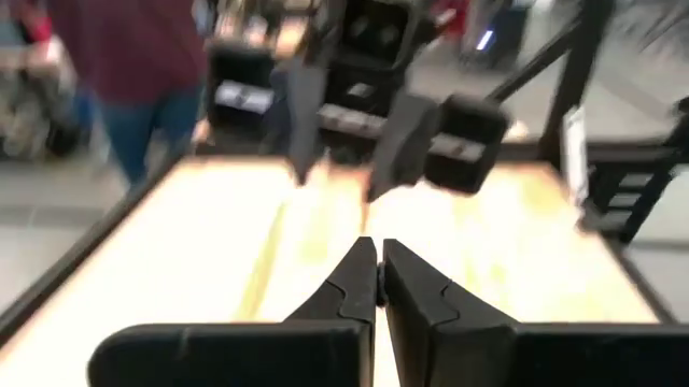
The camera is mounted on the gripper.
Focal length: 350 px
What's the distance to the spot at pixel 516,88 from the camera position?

Around 0.582 metres

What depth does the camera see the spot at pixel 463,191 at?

Around 0.239 metres

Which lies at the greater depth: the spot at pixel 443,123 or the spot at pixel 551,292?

The spot at pixel 551,292

